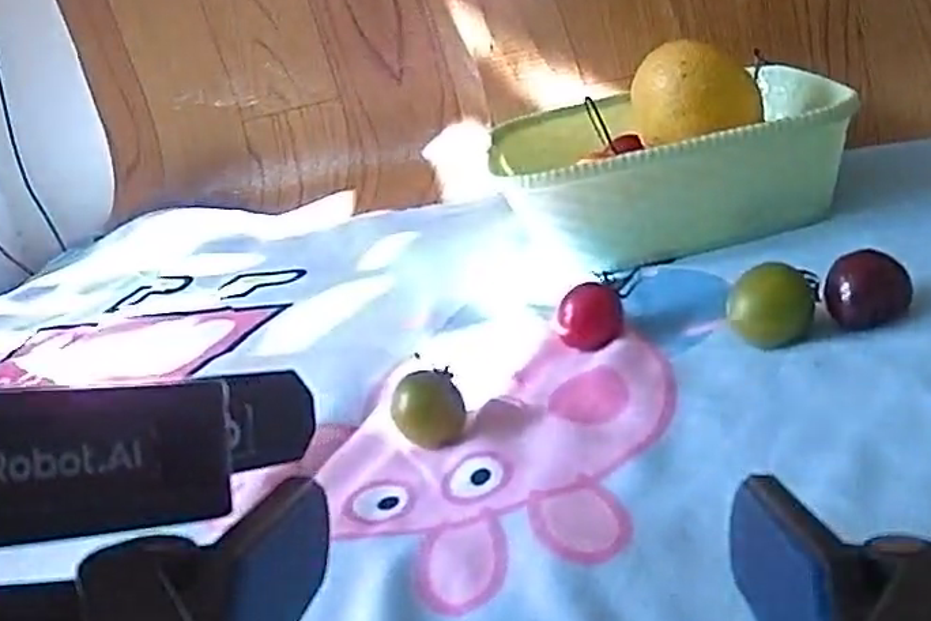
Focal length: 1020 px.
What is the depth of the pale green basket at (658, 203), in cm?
45.5
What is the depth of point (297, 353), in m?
0.454
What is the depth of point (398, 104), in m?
0.696
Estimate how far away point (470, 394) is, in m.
0.370
